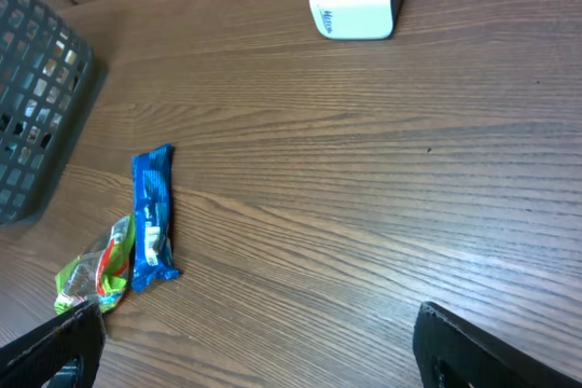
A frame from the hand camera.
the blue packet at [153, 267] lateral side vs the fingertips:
Left
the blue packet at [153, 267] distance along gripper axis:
25.8 cm
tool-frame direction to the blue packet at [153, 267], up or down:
Down
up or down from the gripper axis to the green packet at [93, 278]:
Down
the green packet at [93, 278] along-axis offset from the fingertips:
26.0 cm
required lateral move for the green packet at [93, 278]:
Left
